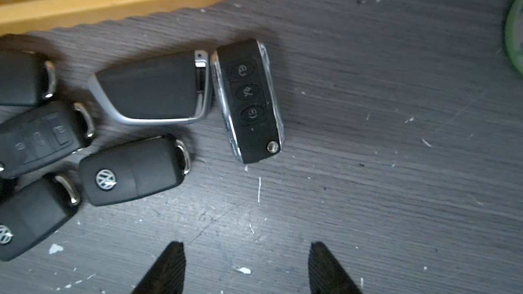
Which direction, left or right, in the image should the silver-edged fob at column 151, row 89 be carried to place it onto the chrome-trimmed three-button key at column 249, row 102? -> Right.
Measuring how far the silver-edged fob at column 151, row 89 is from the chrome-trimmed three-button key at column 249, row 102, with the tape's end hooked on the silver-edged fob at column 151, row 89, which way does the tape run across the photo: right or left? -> Right.
